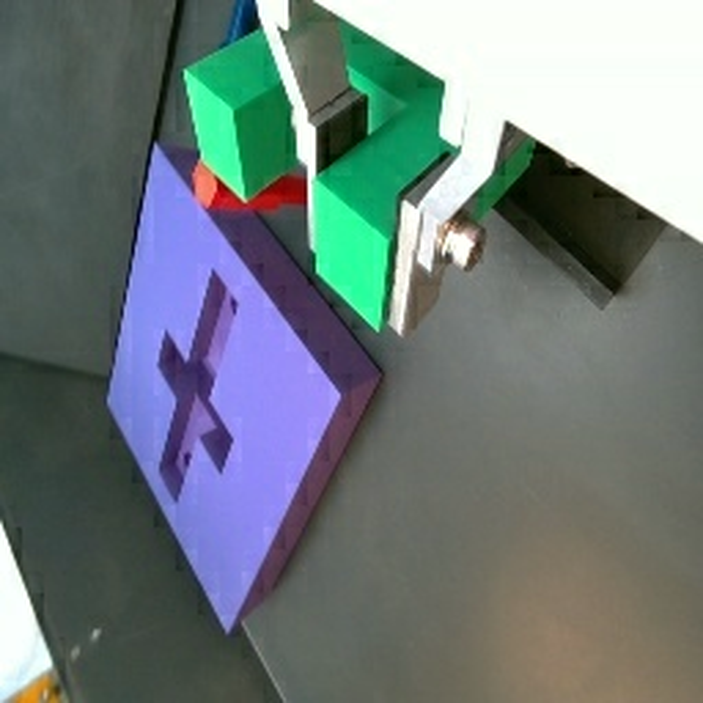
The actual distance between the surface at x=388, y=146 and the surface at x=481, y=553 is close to 22.2 centimetres.
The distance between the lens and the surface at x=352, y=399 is 29.2 centimetres.
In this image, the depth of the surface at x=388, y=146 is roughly 14.6 centimetres.
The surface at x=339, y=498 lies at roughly 35.6 centimetres from the camera.
